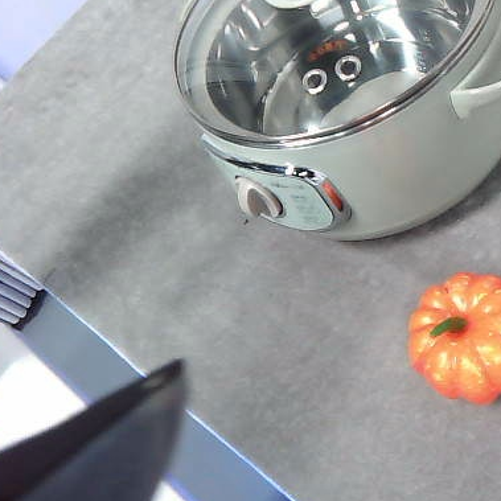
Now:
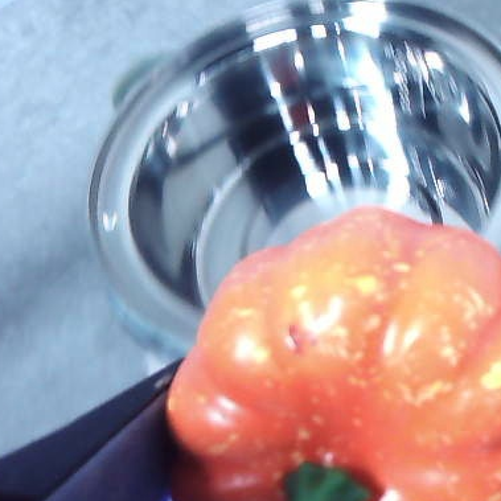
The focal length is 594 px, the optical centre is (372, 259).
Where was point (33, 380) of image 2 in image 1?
[157, 251]
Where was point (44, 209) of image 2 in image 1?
[144, 138]
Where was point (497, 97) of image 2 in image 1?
out of view
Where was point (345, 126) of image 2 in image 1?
[361, 18]
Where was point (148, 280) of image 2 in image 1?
[228, 123]
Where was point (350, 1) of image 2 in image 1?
out of view
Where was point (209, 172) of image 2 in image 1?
[262, 68]
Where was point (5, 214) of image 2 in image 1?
[117, 147]
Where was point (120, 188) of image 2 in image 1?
[200, 73]
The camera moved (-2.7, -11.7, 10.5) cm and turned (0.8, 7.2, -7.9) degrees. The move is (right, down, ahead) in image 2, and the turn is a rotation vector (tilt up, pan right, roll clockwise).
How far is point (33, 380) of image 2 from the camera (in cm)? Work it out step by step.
Match in image 1: (157, 251)
Lens distortion: small
Without the rotation = (157, 251) rotated by (-0.8, -7.2, 7.9) degrees = (71, 223)
Disparity in y = 223 - 380 = -157 px
Pixels from centre = 223 - 259 = -36 px
Depth = (focal length * move down - pixels from centre * move ahead) / disparity = (594 * (-11.7) - (-36) * 10.5) / (-157) = (-6949.8 - (-378)) / (-157) = -6571.8 / (-157) = 41.9 cm
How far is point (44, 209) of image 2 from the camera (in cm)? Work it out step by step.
Match in image 1: (144, 138)
Lens distortion: small
Without the rotation = (144, 138) rotated by (-0.8, -7.2, 7.9) degrees = (74, 103)
Disparity in y = 103 - 209 = -106 px
Pixels from centre = 103 - 259 = -156 px
Depth = (focal length * move down - pixels from centre * move ahead) / disparity = (594 * (-11.7) - (-156) * 10.5) / (-106) = (-6949.8 - (-1638)) / (-106) = -5311.8 / (-106) = 50.1 cm
